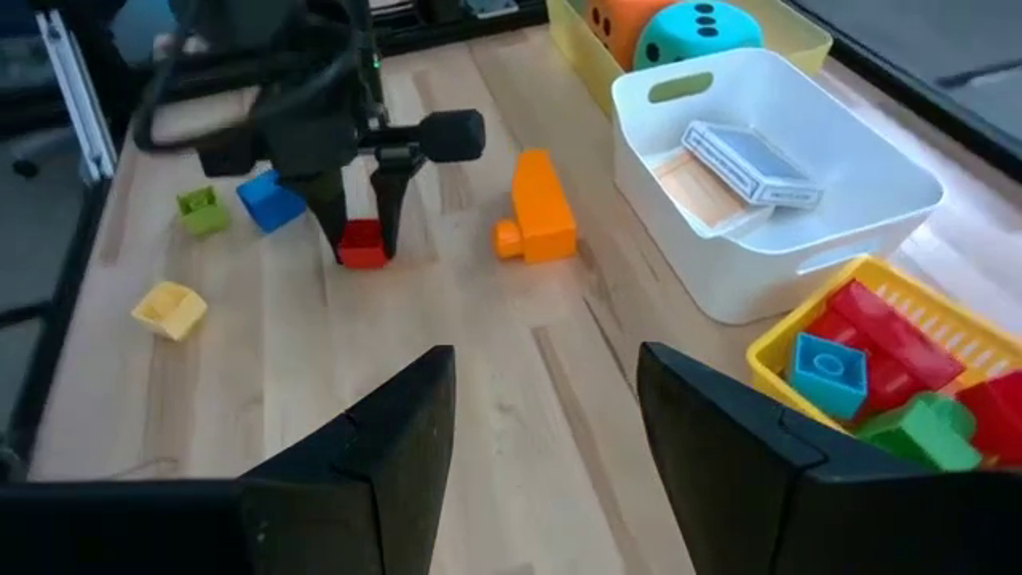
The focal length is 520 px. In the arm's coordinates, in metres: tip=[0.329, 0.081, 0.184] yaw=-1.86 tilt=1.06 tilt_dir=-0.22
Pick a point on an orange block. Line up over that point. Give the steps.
Orange block: at (537, 238)
Where the gripper would land: (581, 572)
Error right in the image ~ -0.013 m
Error up in the image ~ 0.206 m
Image right, in the arm's axes = (cos(yaw), sin(yaw)) = (cos(-1.86), sin(-1.86)) = (-0.285, -0.958)
Image up, in the arm's axes = (-sin(yaw), cos(yaw)) = (0.958, -0.285)
Move = error right * image right + error up * image up = -0.013 * (-0.285, -0.958) + 0.206 * (0.958, -0.285) = (0.201, -0.046) m
Target = tip + move = (0.329, 0.081) + (0.201, -0.046) = (0.530, 0.035) m
Distance to move = sqrt(0.201**2 + (-0.046)**2) = 0.206 m
Lined up already (within 0.02 m)? 0.206 >= 0.02, so no
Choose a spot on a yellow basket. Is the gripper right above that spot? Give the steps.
Yellow basket: at (984, 348)
Where the gripper would land: (581, 572)
Error right in the image ~ 0.218 m
Error up in the image ~ 0.092 m
Image right, in the arm's axes = (cos(yaw), sin(yaw)) = (cos(-1.86), sin(-1.86)) = (-0.285, -0.958)
Image up, in the arm's axes = (-sin(yaw), cos(yaw)) = (0.958, -0.285)
Move = error right * image right + error up * image up = 0.218 * (-0.285, -0.958) + 0.092 * (0.958, -0.285) = (0.026, -0.235) m
Target = tip + move = (0.329, 0.081) + (0.026, -0.235) = (0.355, -0.154) m
Distance to move = sqrt(0.026**2 + (-0.235)**2) = 0.236 m
Lined up (within 0.02 m)? 0.236 >= 0.02, so no
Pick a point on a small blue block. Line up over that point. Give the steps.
Small blue block: at (827, 380)
Where the gripper would land: (581, 572)
Error right in the image ~ 0.125 m
Error up in the image ~ 0.068 m
Image right, in the arm's axes = (cos(yaw), sin(yaw)) = (cos(-1.86), sin(-1.86)) = (-0.285, -0.958)
Image up, in the arm's axes = (-sin(yaw), cos(yaw)) = (0.958, -0.285)
Move = error right * image right + error up * image up = 0.125 * (-0.285, -0.958) + 0.068 * (0.958, -0.285) = (0.030, -0.139) m
Target = tip + move = (0.329, 0.081) + (0.030, -0.139) = (0.359, -0.058) m
Distance to move = sqrt(0.030**2 + (-0.139)**2) = 0.142 m
Lined up already (within 0.02 m)? 0.142 >= 0.02, so no
